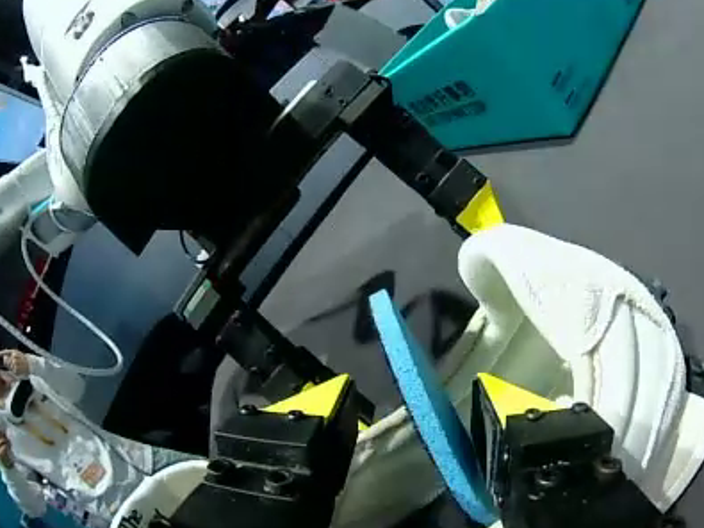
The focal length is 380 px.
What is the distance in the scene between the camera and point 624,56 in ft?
0.912

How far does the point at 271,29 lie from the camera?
2.186m

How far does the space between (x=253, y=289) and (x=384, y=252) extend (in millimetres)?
2142

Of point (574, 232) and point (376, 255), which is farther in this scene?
point (376, 255)

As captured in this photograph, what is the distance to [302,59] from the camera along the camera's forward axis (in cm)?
227.4

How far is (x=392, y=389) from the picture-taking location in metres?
0.299

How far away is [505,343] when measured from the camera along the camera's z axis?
12.6 cm

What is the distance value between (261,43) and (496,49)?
8.067ft

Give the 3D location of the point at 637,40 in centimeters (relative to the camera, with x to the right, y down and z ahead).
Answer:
(30.2, -24.6, 27.1)

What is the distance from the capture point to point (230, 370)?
0.762m

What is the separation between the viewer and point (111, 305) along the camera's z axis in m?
2.199

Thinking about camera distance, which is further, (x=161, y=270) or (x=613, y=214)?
(x=161, y=270)

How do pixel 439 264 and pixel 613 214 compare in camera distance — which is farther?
pixel 439 264

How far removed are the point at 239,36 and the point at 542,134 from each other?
2.466m

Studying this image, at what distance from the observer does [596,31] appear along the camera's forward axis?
0.275 metres

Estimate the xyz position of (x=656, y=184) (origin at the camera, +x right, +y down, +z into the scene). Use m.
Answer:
(0.195, -0.050, 0.183)

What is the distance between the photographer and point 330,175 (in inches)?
100.29

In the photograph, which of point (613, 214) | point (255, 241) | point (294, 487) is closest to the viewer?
point (294, 487)

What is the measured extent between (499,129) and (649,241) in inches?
9.18

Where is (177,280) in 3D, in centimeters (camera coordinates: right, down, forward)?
(-116.5, 12.2, 232.5)

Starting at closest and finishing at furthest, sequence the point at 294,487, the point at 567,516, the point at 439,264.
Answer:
the point at 567,516, the point at 294,487, the point at 439,264

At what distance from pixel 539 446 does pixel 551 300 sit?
4.4 centimetres

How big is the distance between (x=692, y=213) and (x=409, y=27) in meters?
2.844
